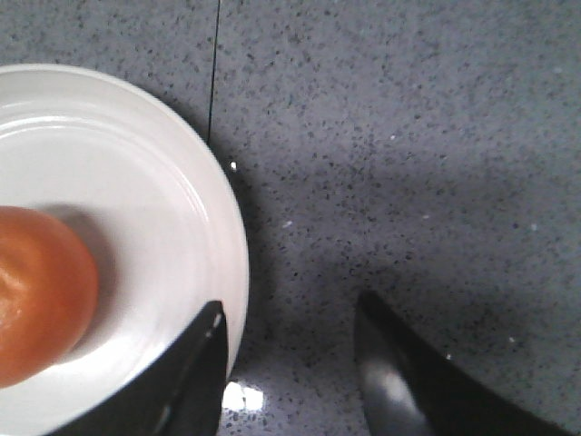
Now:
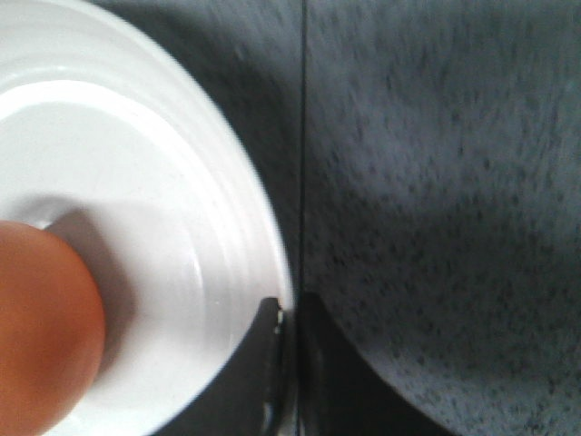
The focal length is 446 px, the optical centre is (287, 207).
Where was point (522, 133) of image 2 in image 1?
[354, 143]
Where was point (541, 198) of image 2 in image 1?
[367, 185]
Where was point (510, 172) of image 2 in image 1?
[347, 167]
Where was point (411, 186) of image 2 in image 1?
[283, 175]
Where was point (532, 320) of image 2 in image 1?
[364, 268]
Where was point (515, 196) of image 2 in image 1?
[350, 183]
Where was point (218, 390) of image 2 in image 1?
on the gripper
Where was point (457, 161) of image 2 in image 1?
[313, 159]
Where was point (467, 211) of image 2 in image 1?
[320, 193]
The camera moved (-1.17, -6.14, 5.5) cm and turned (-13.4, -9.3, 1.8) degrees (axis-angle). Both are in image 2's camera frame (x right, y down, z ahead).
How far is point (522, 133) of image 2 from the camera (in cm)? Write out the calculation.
Same point in image 1: (354, 143)
Lens distortion: small
Without the rotation = (354, 143) rotated by (13.4, 9.3, -1.8) degrees = (434, 22)
Parallax in y = 22 - 133 = -111 px
Pixels from centre = 22 - 207 = -185 px
Depth = (focal length * move down - pixels from centre * move ahead) / parallax = (446 * (-6.14) - (-185) * 5.5) / (-111) = (-2738.44 - (-1017.5)) / (-111) = -1720.94 / (-111) = 15.5 cm
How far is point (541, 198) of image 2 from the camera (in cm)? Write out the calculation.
Same point in image 1: (367, 185)
Lens distortion: small
Without the rotation = (367, 185) rotated by (13.4, 9.3, -1.8) degrees = (448, 70)
Parallax in y = 70 - 198 = -128 px
Pixels from centre = 70 - 207 = -137 px
Depth = (focal length * move down - pixels from centre * move ahead) / parallax = (446 * (-6.14) - (-137) * 5.5) / (-128) = (-2738.44 - (-753.5)) / (-128) = -1984.94 / (-128) = 15.5 cm
